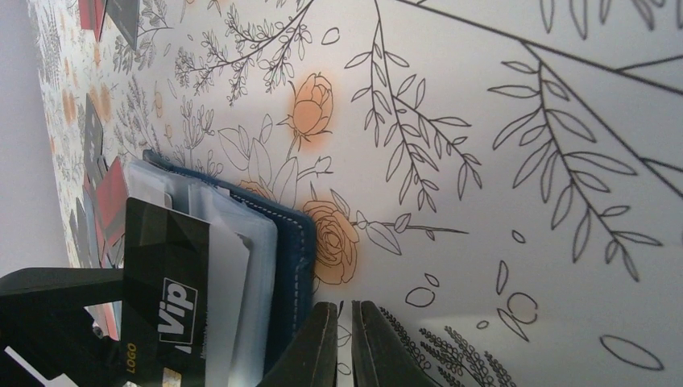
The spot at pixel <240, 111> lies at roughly 129mm from the camera.
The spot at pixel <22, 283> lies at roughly 135mm from the camera.
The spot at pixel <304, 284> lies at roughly 111mm from the camera.
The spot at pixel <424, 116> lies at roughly 76mm from the camera.
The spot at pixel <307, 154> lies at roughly 105mm from the camera.
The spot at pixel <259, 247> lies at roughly 112mm from the camera.
